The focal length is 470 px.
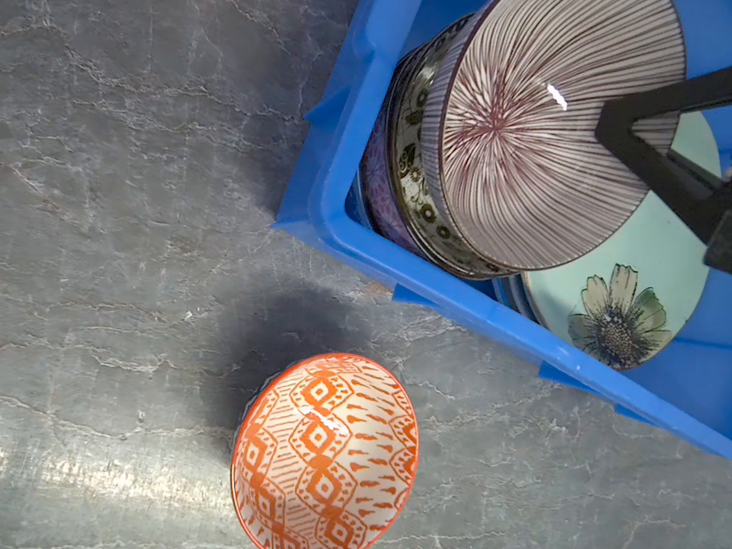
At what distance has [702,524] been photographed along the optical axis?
0.563m

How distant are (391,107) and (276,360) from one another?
0.515 feet

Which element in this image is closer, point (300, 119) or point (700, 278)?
point (300, 119)

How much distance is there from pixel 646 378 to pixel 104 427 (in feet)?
1.385

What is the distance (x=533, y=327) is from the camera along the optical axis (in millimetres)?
275

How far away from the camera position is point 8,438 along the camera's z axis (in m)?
0.219

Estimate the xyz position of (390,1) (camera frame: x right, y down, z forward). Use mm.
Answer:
(7, -108, 221)

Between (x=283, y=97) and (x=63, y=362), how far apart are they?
0.199 meters

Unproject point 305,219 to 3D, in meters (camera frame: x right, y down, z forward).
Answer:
(-0.033, -0.027, 0.250)

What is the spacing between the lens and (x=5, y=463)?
21.8 cm

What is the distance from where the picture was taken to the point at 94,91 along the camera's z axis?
0.241m

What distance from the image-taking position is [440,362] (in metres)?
0.373

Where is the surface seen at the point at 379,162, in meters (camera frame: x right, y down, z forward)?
(0.004, -0.050, 0.242)

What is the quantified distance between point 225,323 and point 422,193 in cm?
13.9

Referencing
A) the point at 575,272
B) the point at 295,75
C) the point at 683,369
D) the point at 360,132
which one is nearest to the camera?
the point at 360,132

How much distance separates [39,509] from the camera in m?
0.228

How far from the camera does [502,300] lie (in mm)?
362

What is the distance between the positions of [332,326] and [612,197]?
0.163m

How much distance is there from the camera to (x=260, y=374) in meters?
0.299

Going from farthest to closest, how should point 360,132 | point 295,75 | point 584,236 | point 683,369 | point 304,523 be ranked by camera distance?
point 683,369 → point 295,75 → point 304,523 → point 584,236 → point 360,132

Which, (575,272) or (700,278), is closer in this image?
(575,272)

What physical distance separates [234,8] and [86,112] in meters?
0.105
